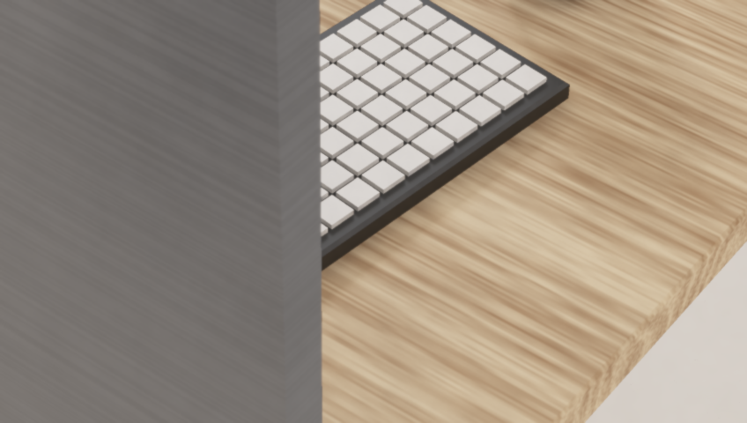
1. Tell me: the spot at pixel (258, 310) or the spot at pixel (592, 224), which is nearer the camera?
the spot at pixel (258, 310)
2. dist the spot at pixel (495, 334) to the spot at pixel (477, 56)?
roughly 19.8 centimetres
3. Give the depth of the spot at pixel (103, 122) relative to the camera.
roughly 66.0 centimetres
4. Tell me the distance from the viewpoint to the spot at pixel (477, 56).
roughly 113.6 centimetres
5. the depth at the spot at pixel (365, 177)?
roughly 106.2 centimetres
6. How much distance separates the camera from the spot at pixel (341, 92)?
roughly 111.1 centimetres
